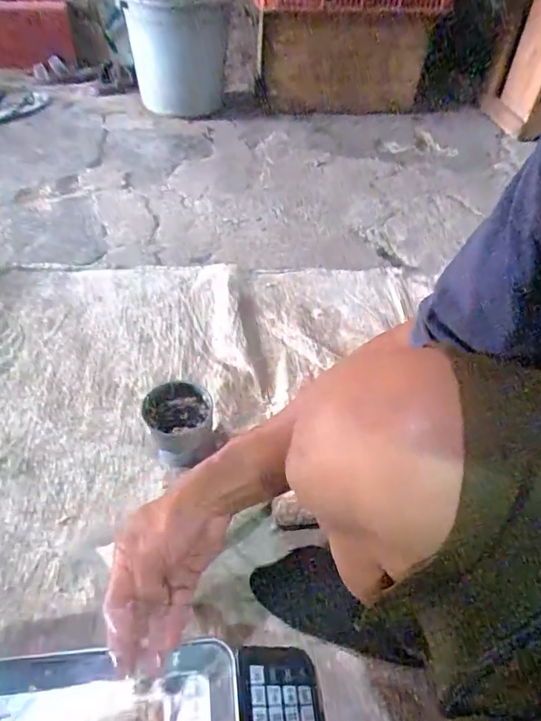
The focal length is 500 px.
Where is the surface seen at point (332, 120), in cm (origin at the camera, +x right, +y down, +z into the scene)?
(18.6, -71.7, 149.6)

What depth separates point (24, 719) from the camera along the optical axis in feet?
1.36

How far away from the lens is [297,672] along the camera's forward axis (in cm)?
50.1

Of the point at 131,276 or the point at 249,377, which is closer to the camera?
the point at 249,377

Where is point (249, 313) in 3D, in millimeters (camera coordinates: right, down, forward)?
(-40, -89, 945)

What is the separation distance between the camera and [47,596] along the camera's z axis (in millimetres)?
586

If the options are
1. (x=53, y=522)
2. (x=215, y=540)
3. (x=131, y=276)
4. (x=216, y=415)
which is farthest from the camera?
(x=131, y=276)

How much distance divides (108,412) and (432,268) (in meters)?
0.72

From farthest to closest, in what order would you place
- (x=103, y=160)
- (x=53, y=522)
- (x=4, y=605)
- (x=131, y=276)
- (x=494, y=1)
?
(x=494, y=1) > (x=103, y=160) > (x=131, y=276) > (x=53, y=522) > (x=4, y=605)

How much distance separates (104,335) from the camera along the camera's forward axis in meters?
0.92

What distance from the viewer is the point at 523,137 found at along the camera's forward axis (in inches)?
61.08

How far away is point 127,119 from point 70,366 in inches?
49.43

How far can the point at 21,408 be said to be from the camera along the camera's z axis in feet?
2.60

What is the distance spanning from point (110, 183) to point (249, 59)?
89.1 centimetres

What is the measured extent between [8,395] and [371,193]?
100.9 centimetres

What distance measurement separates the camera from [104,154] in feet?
5.01

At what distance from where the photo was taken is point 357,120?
1.56 meters

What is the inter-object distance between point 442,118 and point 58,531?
1667 mm

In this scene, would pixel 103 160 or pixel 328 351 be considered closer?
pixel 328 351

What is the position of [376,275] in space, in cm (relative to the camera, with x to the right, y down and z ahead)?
(22.4, -18.0, 105.7)

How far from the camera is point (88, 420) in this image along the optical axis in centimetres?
77.9

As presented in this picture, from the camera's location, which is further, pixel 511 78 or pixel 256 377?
pixel 511 78

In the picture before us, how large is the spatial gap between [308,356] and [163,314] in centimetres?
30.0
